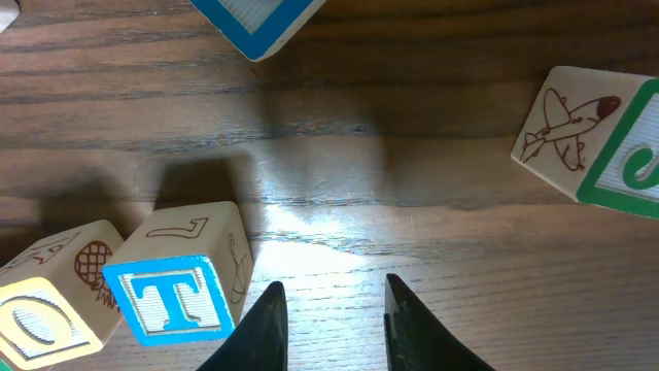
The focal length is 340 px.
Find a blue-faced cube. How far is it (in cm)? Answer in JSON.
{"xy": [257, 24], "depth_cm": 6.3}
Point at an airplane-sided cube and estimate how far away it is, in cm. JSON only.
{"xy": [587, 144], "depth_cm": 7.9}
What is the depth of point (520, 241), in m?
0.121
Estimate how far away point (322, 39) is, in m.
0.093
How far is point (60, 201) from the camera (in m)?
0.111
